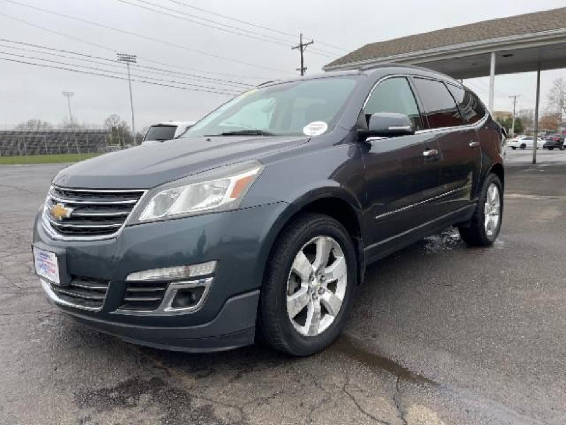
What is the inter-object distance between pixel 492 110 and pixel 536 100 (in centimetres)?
611

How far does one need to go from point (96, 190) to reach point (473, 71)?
20.2 metres

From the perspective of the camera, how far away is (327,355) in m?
2.70

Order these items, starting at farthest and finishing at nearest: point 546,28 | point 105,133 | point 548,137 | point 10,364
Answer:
point 105,133
point 548,137
point 546,28
point 10,364

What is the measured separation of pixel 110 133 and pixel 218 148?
59906 millimetres

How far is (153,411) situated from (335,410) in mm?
874

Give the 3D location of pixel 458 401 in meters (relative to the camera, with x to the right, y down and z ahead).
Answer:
(0.85, 0.91, 2.20)

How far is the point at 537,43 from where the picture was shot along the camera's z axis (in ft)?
43.2

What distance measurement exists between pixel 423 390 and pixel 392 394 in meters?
0.17

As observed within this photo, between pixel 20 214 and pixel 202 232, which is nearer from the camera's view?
pixel 202 232

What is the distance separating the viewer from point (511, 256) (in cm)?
465

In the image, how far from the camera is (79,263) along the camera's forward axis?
2.28 metres

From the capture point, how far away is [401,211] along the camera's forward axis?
3.41m

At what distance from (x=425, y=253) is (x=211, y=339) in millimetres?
3231

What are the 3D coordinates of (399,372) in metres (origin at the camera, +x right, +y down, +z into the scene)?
(0.64, 0.87, 2.47)

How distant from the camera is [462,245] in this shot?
5.16m

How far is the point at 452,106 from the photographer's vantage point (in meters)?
4.37

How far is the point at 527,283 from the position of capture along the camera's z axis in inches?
150

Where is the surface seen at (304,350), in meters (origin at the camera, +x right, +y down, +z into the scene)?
(0.12, 0.79, 2.59)

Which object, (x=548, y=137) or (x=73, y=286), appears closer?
(x=73, y=286)

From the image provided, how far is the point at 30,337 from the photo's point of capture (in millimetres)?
2996

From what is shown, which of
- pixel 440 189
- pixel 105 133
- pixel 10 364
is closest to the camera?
pixel 10 364
